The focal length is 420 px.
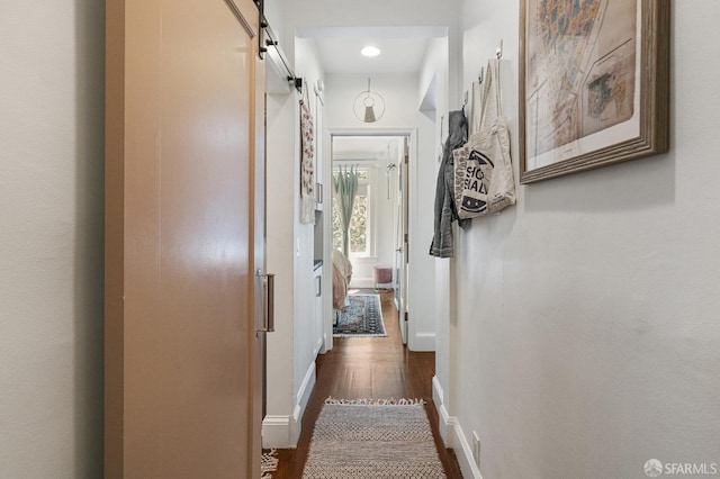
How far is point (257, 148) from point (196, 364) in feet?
2.45

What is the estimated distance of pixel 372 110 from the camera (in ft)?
12.6

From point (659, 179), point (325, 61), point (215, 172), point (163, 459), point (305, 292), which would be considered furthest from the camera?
point (325, 61)

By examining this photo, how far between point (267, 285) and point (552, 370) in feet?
3.18

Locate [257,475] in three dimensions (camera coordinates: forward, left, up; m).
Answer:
(1.47, 0.36, -0.83)

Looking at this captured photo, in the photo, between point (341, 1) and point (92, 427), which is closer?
point (92, 427)

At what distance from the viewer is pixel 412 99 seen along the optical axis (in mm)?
3930

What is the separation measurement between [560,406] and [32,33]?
130cm

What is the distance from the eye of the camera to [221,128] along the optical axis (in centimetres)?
114

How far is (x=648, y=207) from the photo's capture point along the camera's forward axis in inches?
28.1

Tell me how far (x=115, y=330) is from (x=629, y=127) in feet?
3.14

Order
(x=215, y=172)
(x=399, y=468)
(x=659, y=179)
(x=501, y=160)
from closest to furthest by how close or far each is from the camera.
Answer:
1. (x=659, y=179)
2. (x=215, y=172)
3. (x=501, y=160)
4. (x=399, y=468)

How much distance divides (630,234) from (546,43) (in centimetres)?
60

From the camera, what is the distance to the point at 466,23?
2.13 m

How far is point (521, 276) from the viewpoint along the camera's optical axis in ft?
4.33

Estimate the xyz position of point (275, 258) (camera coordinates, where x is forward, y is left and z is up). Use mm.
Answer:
(2332, 473, -103)

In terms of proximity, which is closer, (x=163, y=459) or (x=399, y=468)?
(x=163, y=459)

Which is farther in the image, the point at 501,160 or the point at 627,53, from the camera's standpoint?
the point at 501,160

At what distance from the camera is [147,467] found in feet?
2.61

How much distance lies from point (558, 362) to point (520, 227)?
1.46 ft

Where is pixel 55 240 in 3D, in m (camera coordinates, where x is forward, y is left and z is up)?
(0.67, 0.49, 0.00)

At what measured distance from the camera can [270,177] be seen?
233cm

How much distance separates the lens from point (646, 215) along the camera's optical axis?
0.72 metres
